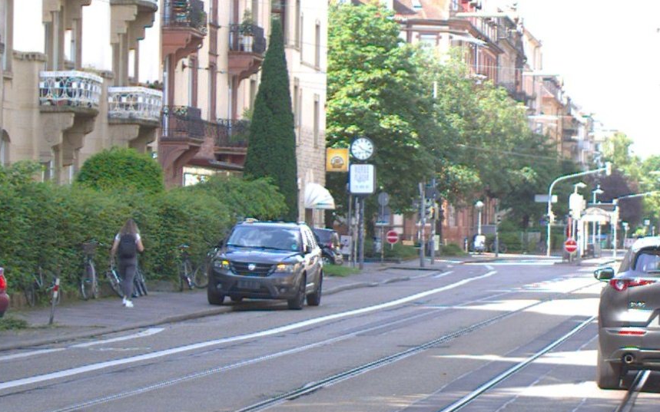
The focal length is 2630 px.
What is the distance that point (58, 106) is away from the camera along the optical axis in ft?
225

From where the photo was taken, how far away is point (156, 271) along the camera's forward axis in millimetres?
48068

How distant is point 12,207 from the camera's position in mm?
43725

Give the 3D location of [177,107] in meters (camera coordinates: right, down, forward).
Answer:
(-4.53, -2.90, 77.92)

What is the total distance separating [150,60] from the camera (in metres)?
79.2

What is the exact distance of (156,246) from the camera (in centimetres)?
4810

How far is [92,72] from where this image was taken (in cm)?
6867

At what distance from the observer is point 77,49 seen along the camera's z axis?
71089 millimetres

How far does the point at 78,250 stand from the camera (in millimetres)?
46752

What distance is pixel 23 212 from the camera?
43.8m
